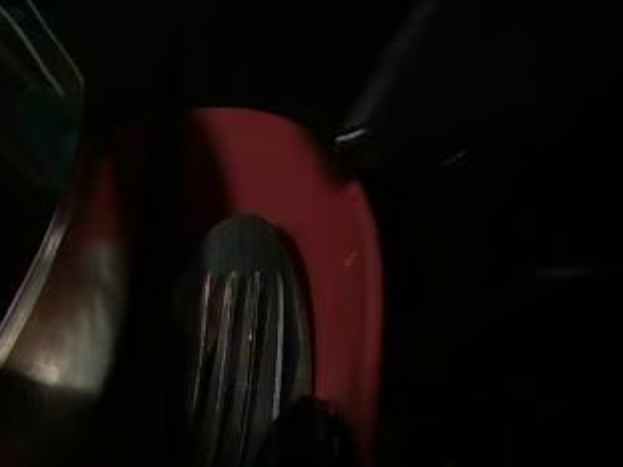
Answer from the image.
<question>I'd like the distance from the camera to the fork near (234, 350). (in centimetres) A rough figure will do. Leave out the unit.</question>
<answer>12</answer>
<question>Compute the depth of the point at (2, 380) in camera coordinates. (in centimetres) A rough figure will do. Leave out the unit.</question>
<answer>11</answer>
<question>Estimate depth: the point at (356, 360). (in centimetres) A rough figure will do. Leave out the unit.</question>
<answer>11</answer>
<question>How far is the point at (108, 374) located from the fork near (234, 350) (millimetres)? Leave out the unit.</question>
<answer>21</answer>
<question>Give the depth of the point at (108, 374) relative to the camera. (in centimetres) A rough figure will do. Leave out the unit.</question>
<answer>13</answer>
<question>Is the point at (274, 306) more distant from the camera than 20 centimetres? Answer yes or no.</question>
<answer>No</answer>
